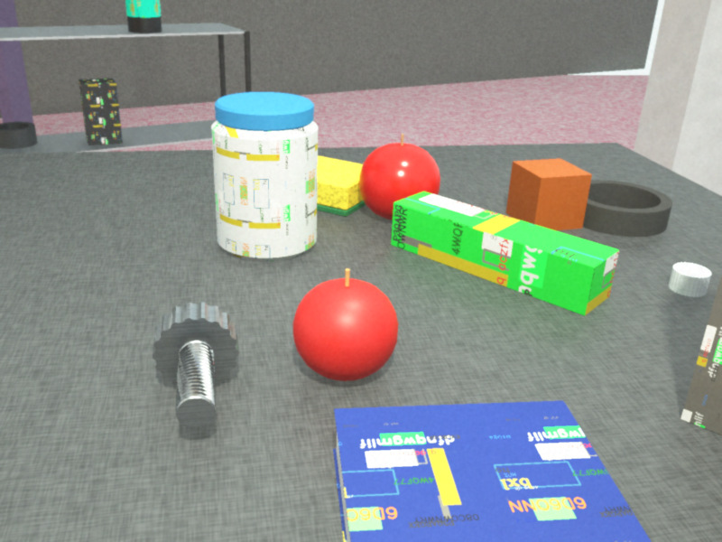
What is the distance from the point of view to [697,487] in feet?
1.16

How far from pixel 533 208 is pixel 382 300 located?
292 mm

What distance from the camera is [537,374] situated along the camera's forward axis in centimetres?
44.1

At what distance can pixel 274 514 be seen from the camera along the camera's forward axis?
0.33 m

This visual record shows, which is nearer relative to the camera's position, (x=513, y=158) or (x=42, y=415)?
(x=42, y=415)

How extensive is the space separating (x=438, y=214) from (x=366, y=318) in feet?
0.67

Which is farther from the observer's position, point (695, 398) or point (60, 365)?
point (60, 365)

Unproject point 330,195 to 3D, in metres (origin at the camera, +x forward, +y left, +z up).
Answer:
(0.674, 0.029, 0.072)

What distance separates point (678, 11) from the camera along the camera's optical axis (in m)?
2.29

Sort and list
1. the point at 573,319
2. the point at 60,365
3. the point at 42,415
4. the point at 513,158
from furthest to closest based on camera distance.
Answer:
1. the point at 513,158
2. the point at 573,319
3. the point at 60,365
4. the point at 42,415

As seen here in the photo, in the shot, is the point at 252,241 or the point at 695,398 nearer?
the point at 695,398

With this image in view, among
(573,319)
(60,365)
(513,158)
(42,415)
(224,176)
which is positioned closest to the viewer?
(42,415)

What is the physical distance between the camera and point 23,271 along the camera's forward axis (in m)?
0.54

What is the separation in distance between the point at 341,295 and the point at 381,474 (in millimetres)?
119

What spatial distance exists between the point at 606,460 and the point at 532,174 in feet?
1.11

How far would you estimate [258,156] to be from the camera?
53.3 centimetres

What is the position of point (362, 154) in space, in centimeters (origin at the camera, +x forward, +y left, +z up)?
(87.6, -0.2, 14.5)

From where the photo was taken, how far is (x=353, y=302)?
400mm

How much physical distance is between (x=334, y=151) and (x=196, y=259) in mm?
352

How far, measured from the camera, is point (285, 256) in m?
0.57

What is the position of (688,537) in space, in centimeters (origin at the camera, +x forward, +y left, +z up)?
(32.3, -15.0, -12.2)

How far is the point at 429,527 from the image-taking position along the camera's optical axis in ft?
0.94

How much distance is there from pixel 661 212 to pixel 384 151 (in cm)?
26.4
